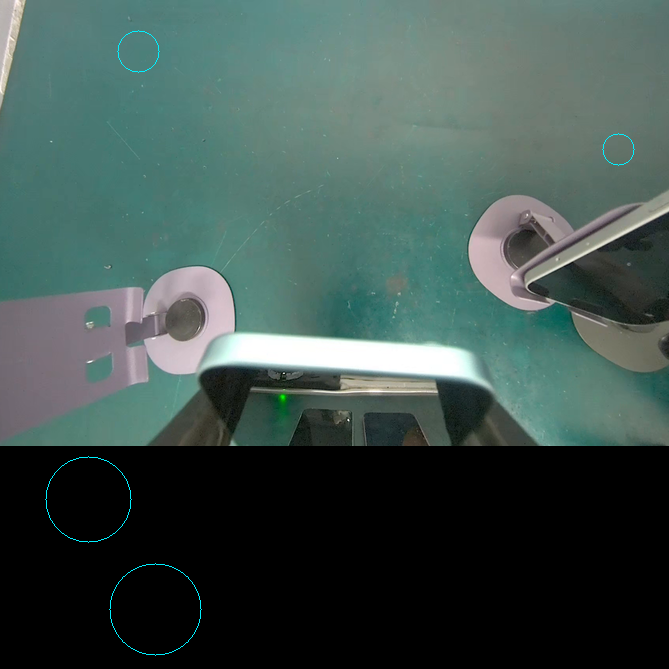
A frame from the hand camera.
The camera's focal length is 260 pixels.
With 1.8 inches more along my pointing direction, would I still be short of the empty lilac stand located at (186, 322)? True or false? True
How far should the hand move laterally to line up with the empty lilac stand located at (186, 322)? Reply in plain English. Close to 4.9 inches left.
